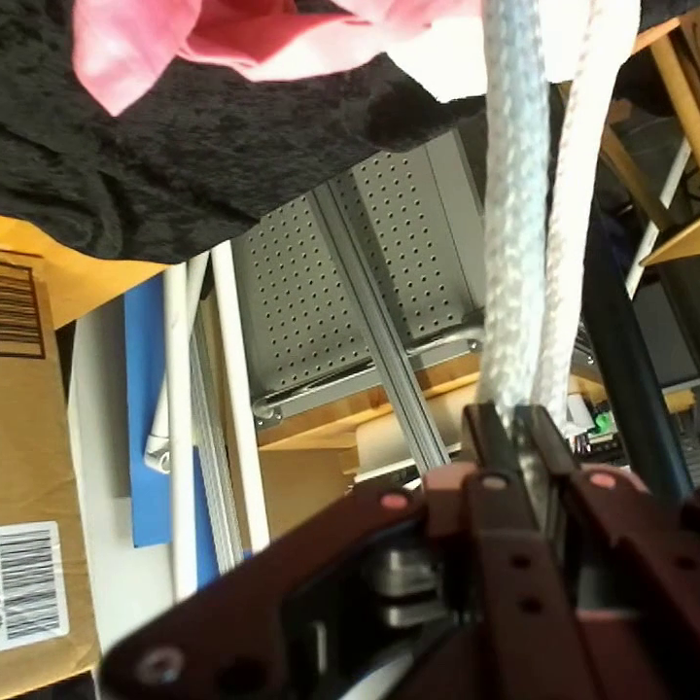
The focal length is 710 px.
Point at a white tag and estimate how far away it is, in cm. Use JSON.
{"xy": [22, 565], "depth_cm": 47.6}
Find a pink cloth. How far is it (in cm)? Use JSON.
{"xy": [247, 35], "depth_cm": 26.8}
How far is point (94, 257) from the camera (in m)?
0.55
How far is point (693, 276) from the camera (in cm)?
263.1
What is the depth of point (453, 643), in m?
0.09
